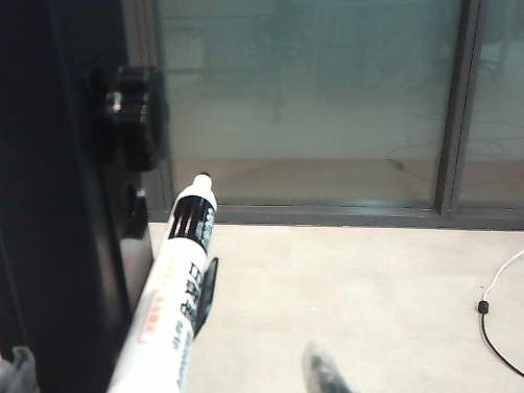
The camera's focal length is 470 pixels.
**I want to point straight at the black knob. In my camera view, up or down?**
Up

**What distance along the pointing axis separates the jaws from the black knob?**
2 cm

